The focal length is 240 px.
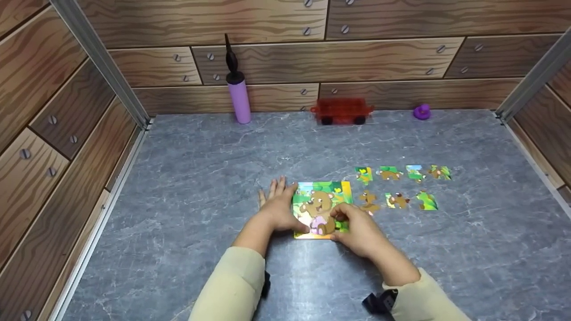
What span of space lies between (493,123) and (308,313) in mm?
770

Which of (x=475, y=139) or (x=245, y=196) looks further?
(x=475, y=139)

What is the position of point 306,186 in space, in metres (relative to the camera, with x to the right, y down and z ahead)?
(0.079, 0.082, 0.631)

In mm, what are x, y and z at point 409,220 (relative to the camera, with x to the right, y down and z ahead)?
(311, 152, 568)

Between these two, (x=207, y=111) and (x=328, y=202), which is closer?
(x=328, y=202)

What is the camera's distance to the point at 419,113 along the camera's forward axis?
0.75m

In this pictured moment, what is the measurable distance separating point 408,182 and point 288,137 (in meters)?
0.35

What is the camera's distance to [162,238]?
573 millimetres

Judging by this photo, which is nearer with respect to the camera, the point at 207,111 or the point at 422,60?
the point at 422,60

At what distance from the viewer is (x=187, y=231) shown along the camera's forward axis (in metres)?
0.58

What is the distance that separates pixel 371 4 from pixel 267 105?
0.39m

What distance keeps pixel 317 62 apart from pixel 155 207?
0.58 meters

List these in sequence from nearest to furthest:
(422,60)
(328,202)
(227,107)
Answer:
(328,202) < (422,60) < (227,107)

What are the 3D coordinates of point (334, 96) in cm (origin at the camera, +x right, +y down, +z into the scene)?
(18.2, -18.5, 75.8)

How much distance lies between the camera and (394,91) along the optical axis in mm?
744

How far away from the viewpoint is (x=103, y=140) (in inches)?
26.93

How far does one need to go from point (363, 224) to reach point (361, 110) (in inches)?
15.09

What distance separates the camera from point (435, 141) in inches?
27.90

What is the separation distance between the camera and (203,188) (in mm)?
648

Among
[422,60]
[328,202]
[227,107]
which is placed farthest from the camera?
[227,107]

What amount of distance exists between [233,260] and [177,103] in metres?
0.58

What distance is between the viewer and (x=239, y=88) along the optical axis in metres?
0.68

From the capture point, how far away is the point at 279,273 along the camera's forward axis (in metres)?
0.51
